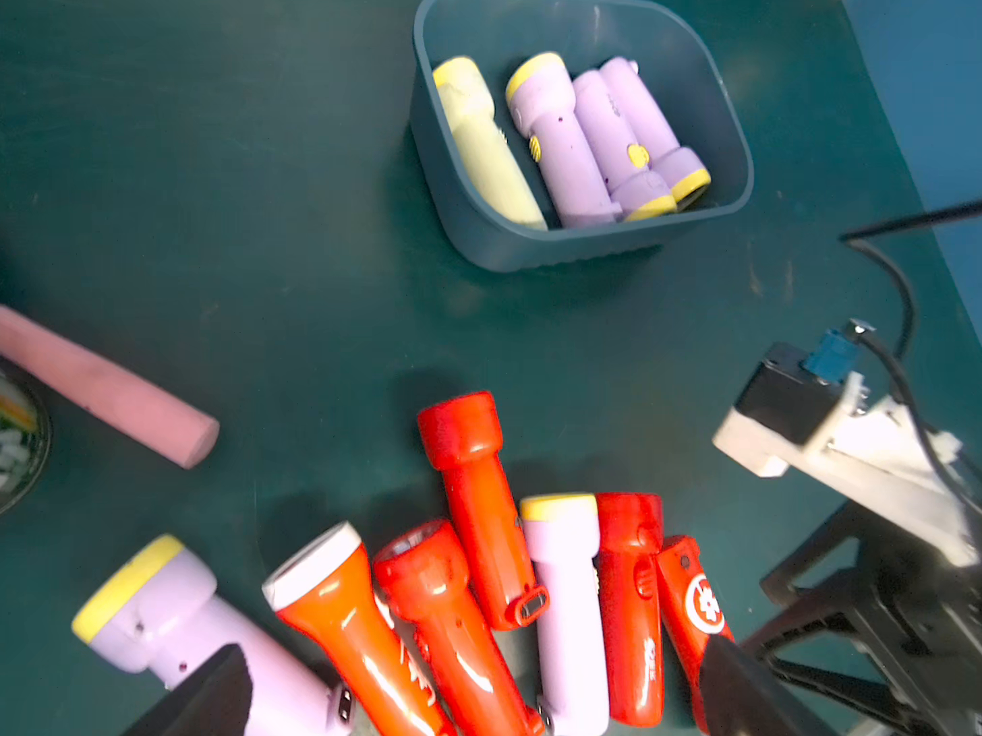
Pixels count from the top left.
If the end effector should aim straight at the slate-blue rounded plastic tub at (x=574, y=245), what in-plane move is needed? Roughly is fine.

right by 6 cm, up by 3 cm

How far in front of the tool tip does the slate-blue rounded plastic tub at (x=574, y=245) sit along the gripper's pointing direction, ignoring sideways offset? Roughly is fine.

23 cm

